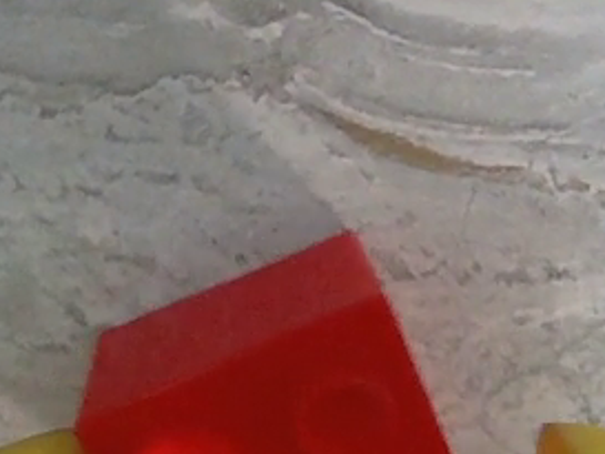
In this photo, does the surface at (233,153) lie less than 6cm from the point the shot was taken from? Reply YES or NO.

NO

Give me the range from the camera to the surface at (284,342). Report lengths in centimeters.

about 8.1cm

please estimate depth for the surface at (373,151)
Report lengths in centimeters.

about 9.5cm

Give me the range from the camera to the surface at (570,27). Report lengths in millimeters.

about 93mm

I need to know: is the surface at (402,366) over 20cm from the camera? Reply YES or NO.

NO

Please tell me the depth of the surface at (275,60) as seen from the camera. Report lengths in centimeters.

about 9.1cm

